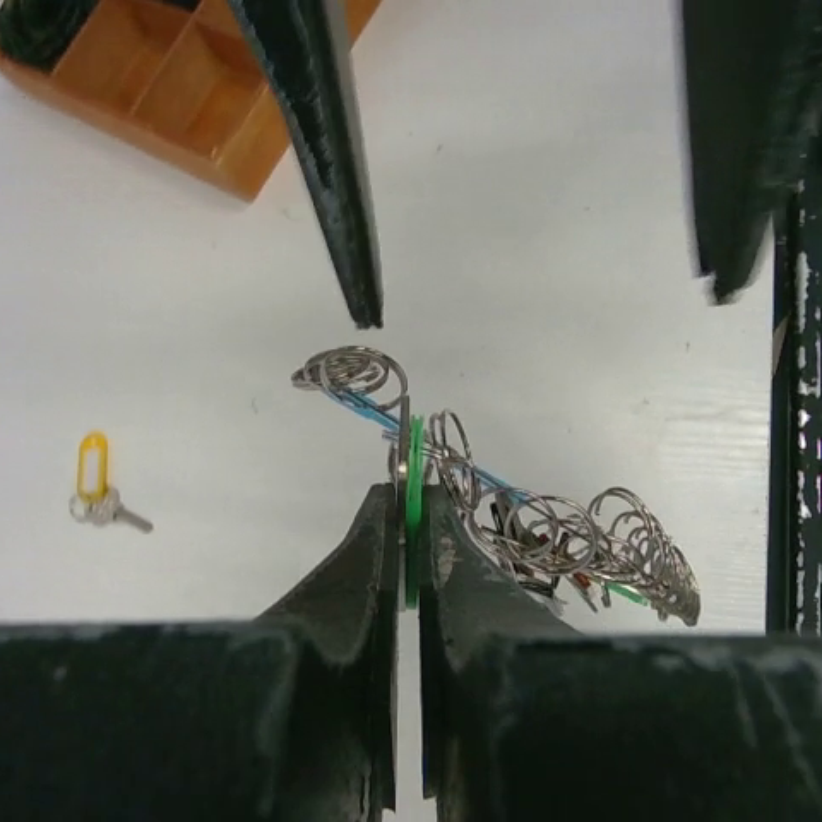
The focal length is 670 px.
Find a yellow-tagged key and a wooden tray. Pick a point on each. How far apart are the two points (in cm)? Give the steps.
Yellow-tagged key: pixel (95, 446), depth ≈ 45.7 cm
Wooden tray: pixel (166, 77), depth ≈ 46.4 cm
Difference in the image plane ≈ 26.1 cm
Depth difference = 46.4 - 45.7 = 0.7 cm
Total distance = √(difference in the image plane² + depth difference²) = √(26.1² + 0.7²) = 26.1 cm
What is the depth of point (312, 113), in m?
0.092
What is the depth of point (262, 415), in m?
0.432
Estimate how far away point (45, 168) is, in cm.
52.9
